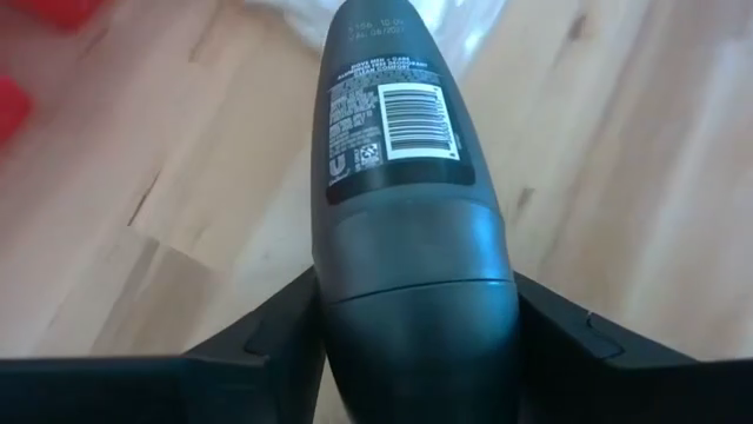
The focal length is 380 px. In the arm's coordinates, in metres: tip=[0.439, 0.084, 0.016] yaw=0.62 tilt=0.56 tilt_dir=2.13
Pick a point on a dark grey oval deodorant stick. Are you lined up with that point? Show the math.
Dark grey oval deodorant stick: at (401, 224)
Going straight down, the gripper lands at: (414, 282)
Offset right in the picture: about -0.006 m
Offset up in the picture: about 0.010 m
Picture right, in the arm's axes = (cos(yaw), sin(yaw)) = (cos(0.62), sin(0.62)) = (0.814, 0.581)
Picture up, in the arm's axes = (-sin(yaw), cos(yaw)) = (-0.581, 0.814)
Move = offset right * picture right + offset up * picture up = -0.006 * (0.814, 0.581) + 0.010 * (-0.581, 0.814) = (-0.011, 0.005) m
Goal = tip + move = (0.439, 0.084) + (-0.011, 0.005) = (0.428, 0.089) m
Distance to move = sqrt((-0.011)^2 + 0.005^2) = 0.012 m
Lined up (within 0.02 m)? 0.012 < 0.02, so yes
